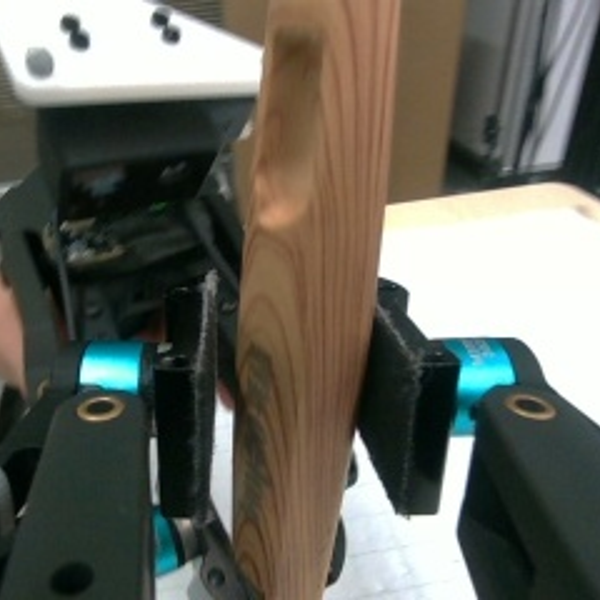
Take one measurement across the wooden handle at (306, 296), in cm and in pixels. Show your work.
Physical size ≈ 2.0 cm
Opposite edges: (243, 291), (374, 303)
Size in pixels = √((374 − 243)² + (303 − 291)²) = 132 px
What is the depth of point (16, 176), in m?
2.597
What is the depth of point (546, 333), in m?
0.391
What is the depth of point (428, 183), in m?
1.956
